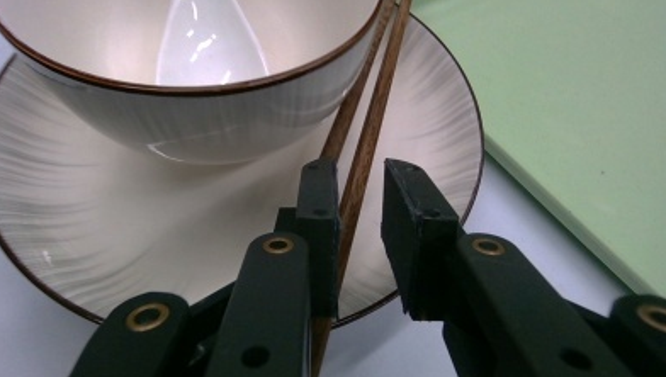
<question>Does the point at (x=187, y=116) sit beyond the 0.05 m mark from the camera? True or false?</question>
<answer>True.</answer>
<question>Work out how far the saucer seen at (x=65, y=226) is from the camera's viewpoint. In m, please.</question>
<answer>0.123 m.</answer>
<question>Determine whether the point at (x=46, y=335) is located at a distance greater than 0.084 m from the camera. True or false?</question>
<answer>True.</answer>
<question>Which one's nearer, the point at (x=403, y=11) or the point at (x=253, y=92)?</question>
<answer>The point at (x=253, y=92).</answer>
